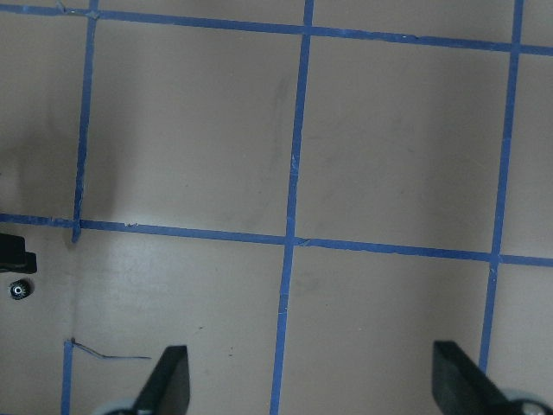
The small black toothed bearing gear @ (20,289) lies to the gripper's left.
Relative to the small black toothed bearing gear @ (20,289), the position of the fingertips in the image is lower.
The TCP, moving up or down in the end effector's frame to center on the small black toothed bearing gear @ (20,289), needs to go 6.9 centimeters down.
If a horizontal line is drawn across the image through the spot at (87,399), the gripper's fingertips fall above it.
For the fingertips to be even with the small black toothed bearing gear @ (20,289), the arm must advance 29.1 centimeters.
